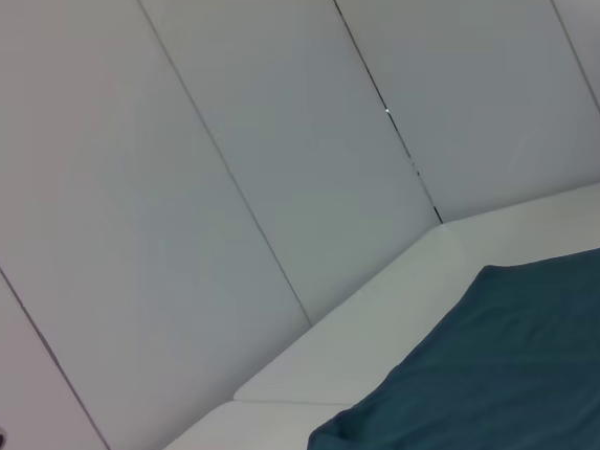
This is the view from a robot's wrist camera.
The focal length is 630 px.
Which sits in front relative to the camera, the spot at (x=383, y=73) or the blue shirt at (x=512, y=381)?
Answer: the blue shirt at (x=512, y=381)
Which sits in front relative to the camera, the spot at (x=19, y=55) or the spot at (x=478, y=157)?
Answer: the spot at (x=19, y=55)
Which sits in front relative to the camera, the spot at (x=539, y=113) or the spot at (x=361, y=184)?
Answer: the spot at (x=539, y=113)
